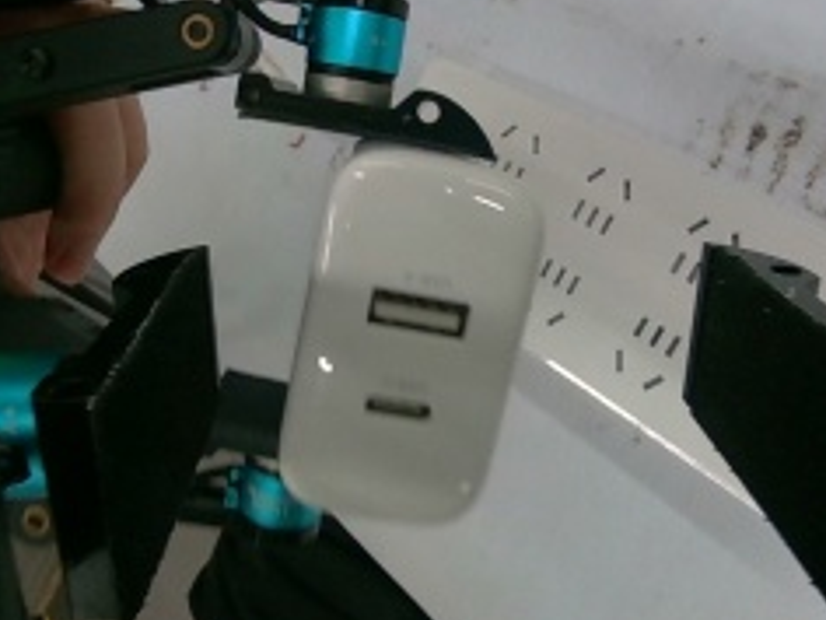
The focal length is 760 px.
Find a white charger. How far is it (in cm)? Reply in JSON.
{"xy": [432, 225], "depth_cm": 7.5}
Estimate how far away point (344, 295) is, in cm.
7.6
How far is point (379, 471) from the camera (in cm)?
7.8
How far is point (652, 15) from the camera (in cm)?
30.3
